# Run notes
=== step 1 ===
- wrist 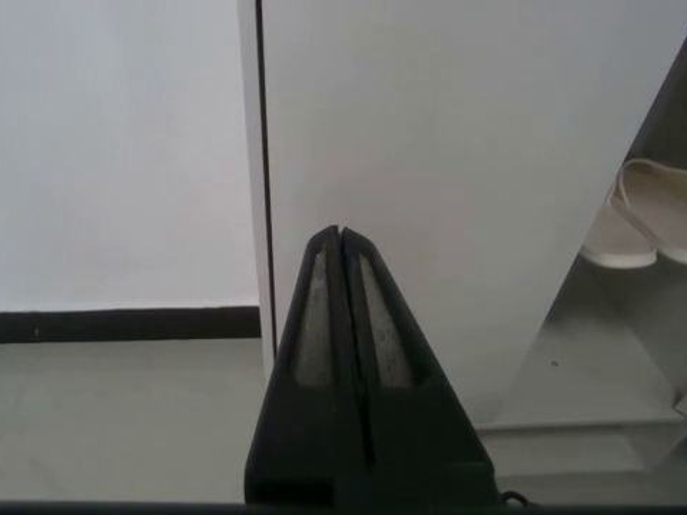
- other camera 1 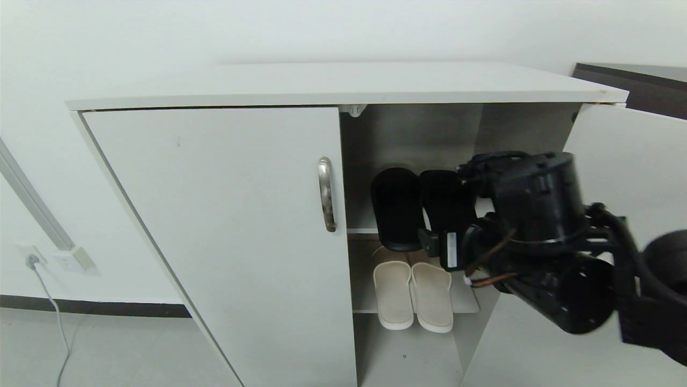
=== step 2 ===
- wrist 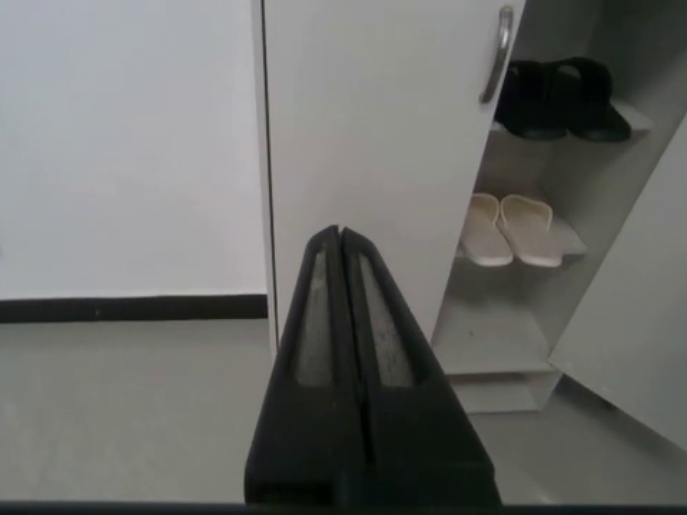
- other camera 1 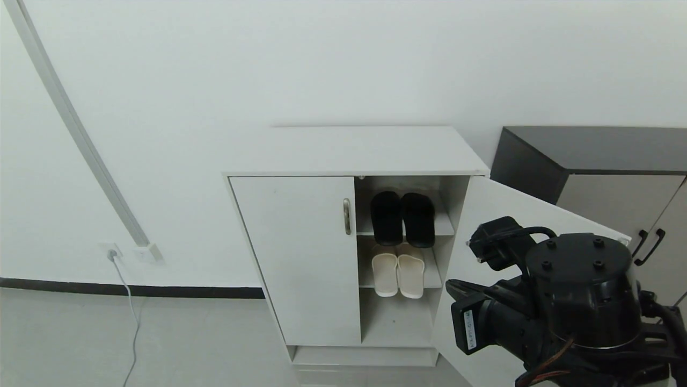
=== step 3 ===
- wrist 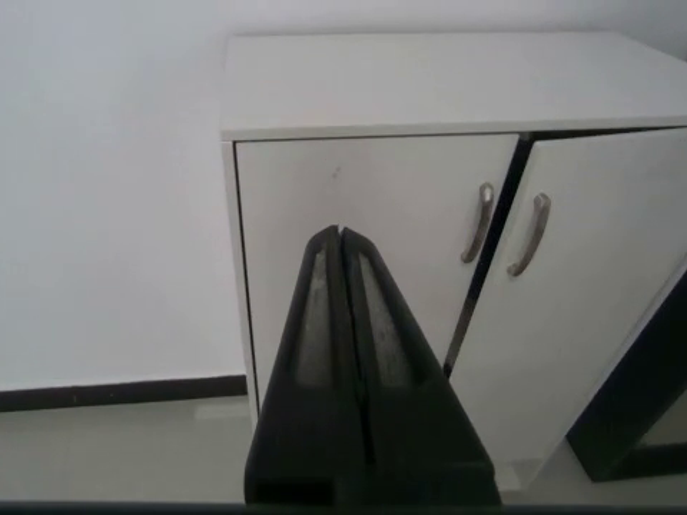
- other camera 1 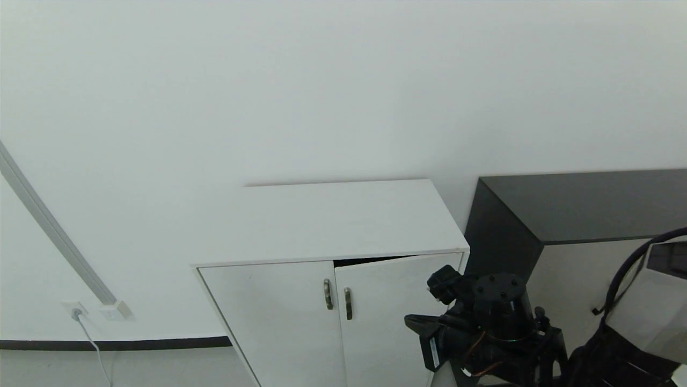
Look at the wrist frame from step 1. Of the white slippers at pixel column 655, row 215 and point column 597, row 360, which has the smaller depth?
the white slippers at pixel column 655, row 215
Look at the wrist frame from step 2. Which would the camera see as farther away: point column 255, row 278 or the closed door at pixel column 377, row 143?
point column 255, row 278
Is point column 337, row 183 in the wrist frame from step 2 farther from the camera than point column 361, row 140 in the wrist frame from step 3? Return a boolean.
true
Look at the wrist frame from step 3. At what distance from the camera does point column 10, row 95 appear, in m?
0.546 m
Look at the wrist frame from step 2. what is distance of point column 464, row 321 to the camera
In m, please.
0.878 m
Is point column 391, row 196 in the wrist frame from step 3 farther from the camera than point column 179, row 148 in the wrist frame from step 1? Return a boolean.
false
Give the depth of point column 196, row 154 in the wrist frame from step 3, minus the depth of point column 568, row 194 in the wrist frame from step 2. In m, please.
-0.143 m
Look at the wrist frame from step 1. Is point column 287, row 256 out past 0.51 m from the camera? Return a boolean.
false
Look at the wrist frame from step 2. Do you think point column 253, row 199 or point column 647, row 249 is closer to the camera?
point column 647, row 249
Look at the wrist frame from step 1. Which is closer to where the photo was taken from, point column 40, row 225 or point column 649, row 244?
point column 649, row 244
